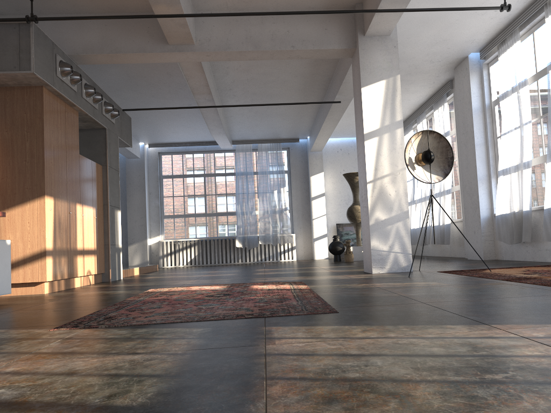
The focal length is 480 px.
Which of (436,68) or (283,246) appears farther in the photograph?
(283,246)

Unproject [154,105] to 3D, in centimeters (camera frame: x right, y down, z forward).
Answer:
(-335, -266, 1131)

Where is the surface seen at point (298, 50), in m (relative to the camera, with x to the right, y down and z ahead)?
(0.04, -2.48, 7.10)

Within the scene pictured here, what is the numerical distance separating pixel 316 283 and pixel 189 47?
3.97m

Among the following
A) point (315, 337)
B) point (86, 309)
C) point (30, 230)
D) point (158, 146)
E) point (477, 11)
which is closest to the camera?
point (315, 337)

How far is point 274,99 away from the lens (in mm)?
11336

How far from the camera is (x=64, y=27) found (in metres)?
6.87

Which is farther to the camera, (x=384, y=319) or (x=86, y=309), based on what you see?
(x=86, y=309)

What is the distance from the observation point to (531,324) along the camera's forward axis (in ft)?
7.59

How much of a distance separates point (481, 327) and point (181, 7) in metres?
5.30

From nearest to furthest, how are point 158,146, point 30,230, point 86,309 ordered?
point 86,309, point 30,230, point 158,146

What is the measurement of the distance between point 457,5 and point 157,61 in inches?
182

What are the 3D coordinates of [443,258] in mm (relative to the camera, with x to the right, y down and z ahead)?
(3289, 938, 10636)

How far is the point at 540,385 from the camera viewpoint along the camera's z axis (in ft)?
4.49

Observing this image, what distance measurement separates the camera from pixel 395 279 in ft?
18.1

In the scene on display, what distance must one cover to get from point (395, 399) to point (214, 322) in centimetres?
178

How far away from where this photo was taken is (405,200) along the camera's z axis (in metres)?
6.86

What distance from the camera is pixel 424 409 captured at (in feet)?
4.02

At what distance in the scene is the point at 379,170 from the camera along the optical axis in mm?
6868

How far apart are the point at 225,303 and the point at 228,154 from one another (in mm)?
12241

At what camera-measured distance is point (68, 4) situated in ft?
21.7

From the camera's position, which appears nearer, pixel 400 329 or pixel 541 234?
pixel 400 329

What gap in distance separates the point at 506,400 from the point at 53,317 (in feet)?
11.1
